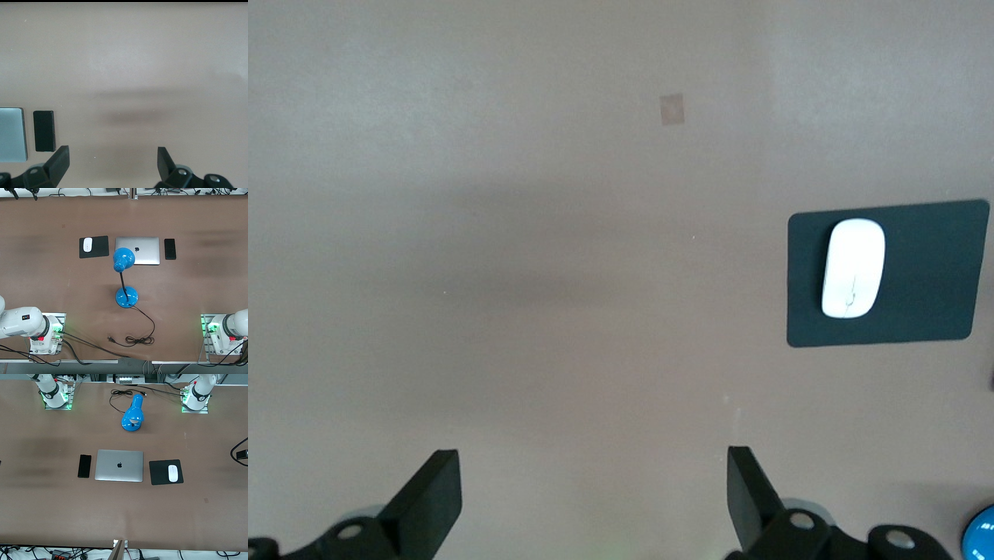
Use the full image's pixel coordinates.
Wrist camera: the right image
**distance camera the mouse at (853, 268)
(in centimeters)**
about 48.6 centimeters

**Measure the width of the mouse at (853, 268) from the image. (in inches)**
about 2.4 inches

